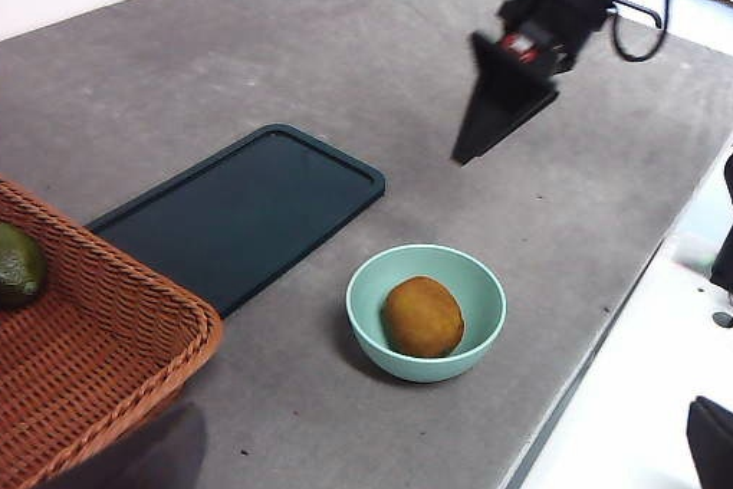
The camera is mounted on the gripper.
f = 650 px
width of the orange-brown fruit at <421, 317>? approx. 6.2 centimeters
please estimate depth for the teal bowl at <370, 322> approx. 51.2 centimeters
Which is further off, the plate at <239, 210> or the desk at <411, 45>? the desk
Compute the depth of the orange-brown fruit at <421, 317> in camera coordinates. approx. 48.9 centimeters
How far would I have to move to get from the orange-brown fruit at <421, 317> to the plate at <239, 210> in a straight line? approx. 23.2 centimeters
